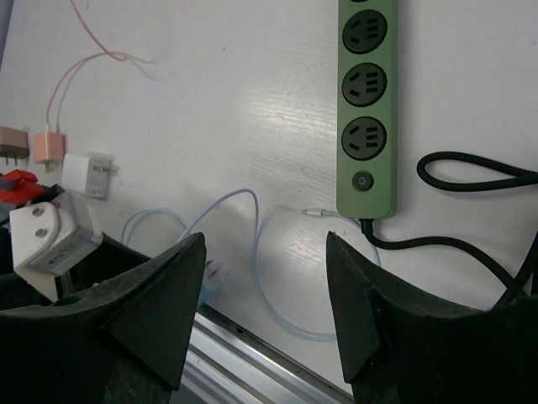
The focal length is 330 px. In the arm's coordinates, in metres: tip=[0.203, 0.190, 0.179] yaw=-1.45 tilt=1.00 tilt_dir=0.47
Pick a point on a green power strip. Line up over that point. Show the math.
Green power strip: pixel (366, 21)
Spot straight below the gripper: (360, 227)
Error right in the image: about 0.016 m
Error up in the image: about 0.171 m
Image right, in the arm's axes = (cos(yaw), sin(yaw)) = (cos(-1.45), sin(-1.45)) = (0.121, -0.993)
Image up, in the arm's axes = (-sin(yaw), cos(yaw)) = (0.993, 0.121)
Move = error right * image right + error up * image up = 0.016 * (0.121, -0.993) + 0.171 * (0.993, 0.121) = (0.172, 0.005) m
Goal = tip + move = (0.203, 0.190) + (0.172, 0.005) = (0.375, 0.195) m
Length of the move = sqrt(0.172^2 + 0.005^2) = 0.172 m
Lined up already (within 0.02 m)? 0.172 >= 0.02, so no
